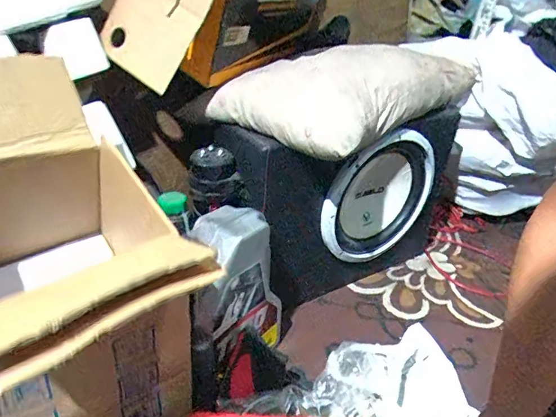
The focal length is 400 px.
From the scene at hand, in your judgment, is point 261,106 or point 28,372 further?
point 261,106

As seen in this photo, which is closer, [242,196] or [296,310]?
[242,196]

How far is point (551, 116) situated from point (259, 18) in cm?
68.8

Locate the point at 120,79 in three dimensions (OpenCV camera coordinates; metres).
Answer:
(-0.259, -0.212, 0.662)

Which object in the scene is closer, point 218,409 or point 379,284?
point 218,409

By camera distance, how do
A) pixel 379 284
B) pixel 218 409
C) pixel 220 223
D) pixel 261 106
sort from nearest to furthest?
pixel 218 409 < pixel 220 223 < pixel 261 106 < pixel 379 284

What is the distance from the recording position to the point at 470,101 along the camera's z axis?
3.456 feet

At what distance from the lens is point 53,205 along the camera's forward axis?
571 millimetres

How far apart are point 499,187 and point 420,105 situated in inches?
19.71

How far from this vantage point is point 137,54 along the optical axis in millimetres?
746

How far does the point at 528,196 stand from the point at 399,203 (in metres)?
0.47

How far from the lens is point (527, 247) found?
341 mm

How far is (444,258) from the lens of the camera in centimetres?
110.7

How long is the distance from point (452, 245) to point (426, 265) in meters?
0.15

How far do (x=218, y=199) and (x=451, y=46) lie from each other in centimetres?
83.2

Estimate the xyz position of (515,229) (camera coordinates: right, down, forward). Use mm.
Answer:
(707, 61, 1196)

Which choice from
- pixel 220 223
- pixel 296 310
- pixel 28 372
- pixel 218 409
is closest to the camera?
pixel 28 372

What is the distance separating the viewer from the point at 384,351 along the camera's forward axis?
29.11 inches

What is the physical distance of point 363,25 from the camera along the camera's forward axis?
1373 mm

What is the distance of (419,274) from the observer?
1.04m

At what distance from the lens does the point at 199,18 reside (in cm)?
66.7

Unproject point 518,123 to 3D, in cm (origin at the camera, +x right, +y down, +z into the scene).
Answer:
(58.0, -20.4, 97.0)

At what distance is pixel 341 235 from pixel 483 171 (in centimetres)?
51.2
